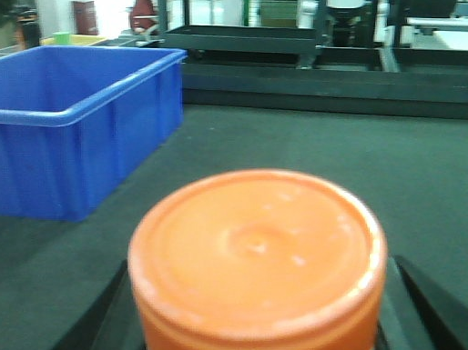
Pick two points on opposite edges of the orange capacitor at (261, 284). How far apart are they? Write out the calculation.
Physical size: about 4.6 cm
Edge pixels: (132, 284), (384, 284)
Apparent size = 384 - 132 = 252 px
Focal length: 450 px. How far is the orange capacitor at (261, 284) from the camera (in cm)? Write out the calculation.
Depth = focal length * physical size / apparent size = 450 * 4.6 / 252 = 8.2 cm
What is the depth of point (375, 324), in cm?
8.4
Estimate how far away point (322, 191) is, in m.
0.101
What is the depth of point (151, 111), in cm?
87.0
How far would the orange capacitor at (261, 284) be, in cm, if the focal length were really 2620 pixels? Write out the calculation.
Depth = focal length * physical size / apparent size = 2620 * 4.6 / 252 = 47.8 cm
